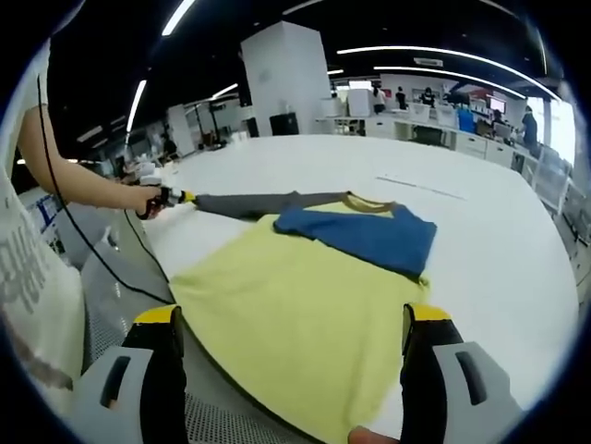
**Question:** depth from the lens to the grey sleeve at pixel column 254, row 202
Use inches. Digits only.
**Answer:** 20.6

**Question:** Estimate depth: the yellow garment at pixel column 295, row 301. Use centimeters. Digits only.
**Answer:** 25.2

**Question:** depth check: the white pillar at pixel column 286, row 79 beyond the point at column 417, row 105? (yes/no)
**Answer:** Yes

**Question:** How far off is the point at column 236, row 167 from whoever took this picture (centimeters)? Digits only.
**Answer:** 86.4

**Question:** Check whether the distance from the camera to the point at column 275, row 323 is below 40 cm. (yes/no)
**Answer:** Yes

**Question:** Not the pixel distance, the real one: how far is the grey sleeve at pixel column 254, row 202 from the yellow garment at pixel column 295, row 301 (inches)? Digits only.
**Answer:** 13.1

